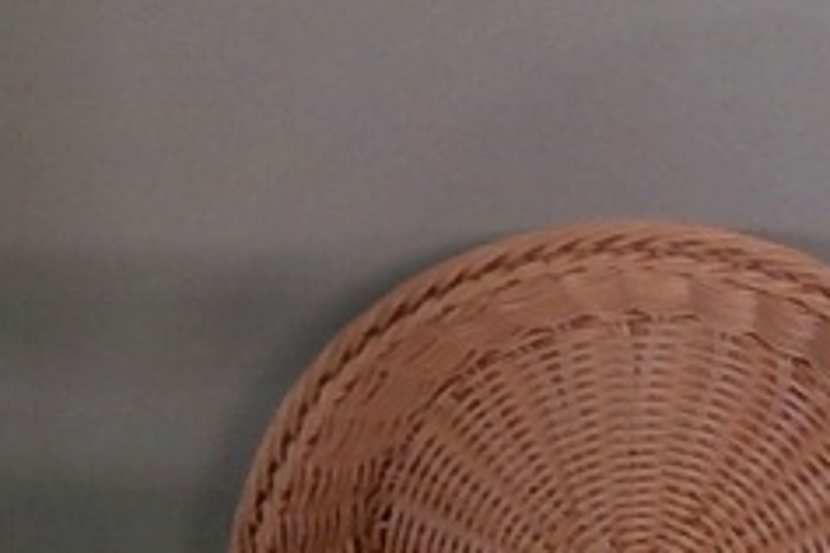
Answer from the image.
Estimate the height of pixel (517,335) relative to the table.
approximately 1.6cm
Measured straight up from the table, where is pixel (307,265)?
approximately 0.0cm
